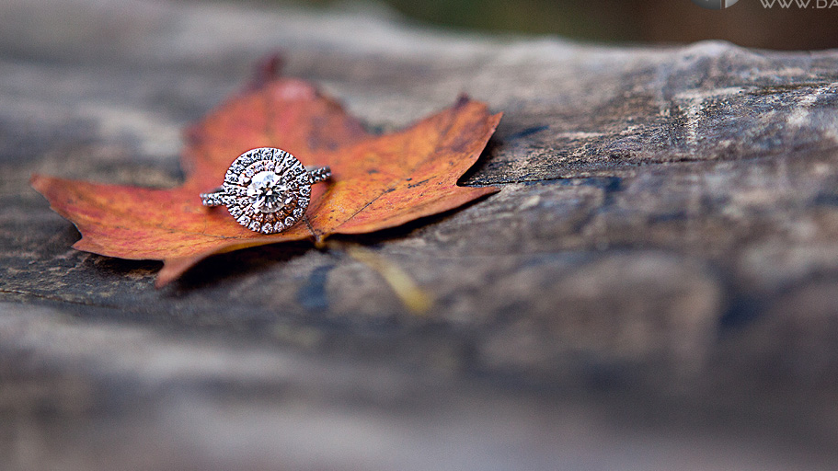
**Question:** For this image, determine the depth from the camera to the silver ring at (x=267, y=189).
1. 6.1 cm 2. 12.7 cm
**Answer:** 2

